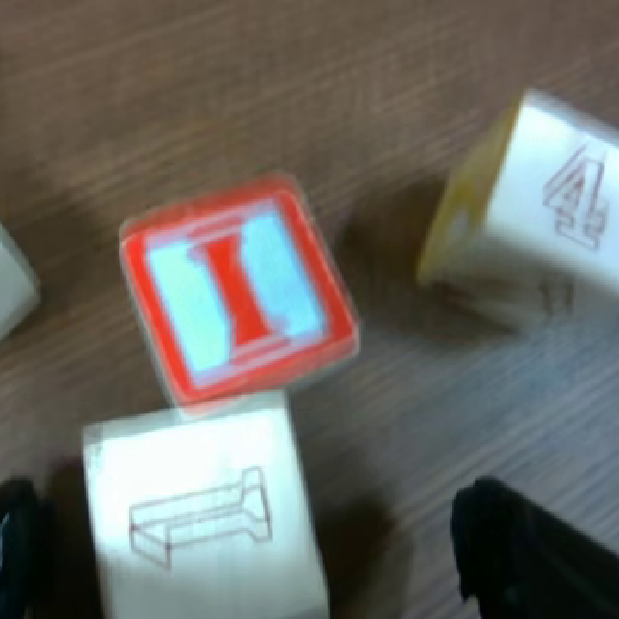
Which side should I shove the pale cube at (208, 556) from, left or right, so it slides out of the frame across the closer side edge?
right

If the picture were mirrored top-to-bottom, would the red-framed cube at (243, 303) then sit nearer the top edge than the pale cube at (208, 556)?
no

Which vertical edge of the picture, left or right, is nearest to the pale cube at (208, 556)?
left

